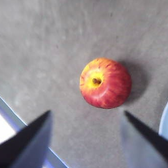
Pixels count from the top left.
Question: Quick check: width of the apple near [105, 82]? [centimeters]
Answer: 7.6 centimeters

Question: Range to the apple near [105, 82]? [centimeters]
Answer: 30.9 centimeters

